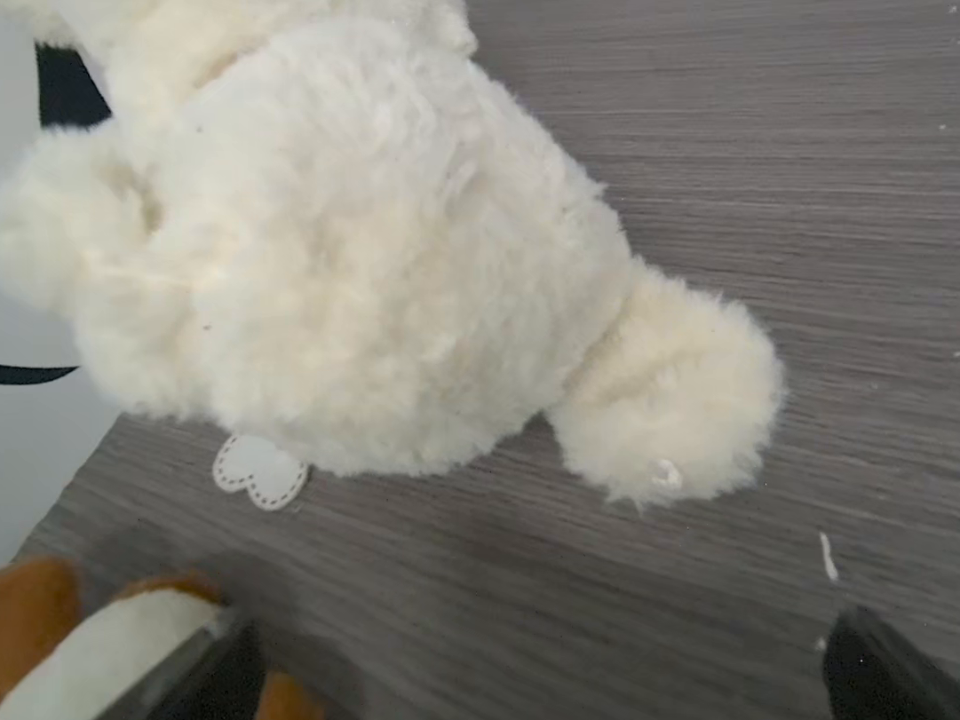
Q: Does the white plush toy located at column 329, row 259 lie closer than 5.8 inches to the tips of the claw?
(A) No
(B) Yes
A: (B) Yes
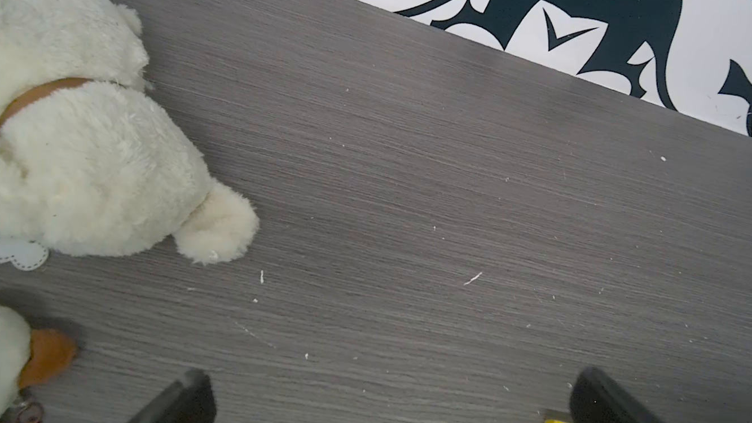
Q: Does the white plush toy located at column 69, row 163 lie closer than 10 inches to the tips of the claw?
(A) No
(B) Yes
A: (B) Yes
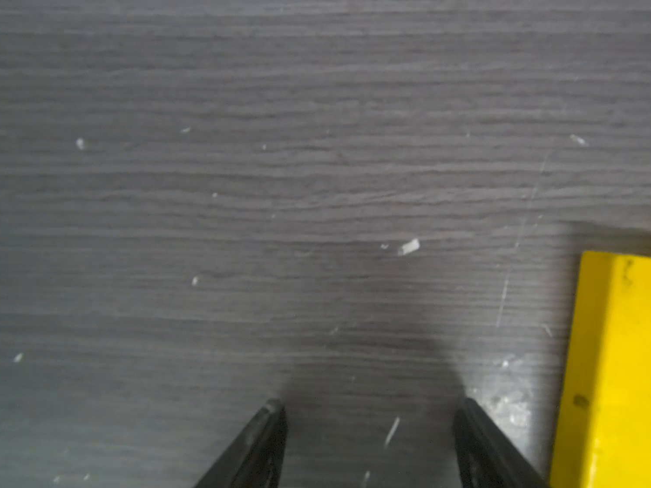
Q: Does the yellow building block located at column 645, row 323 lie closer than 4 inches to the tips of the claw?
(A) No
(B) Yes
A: (B) Yes
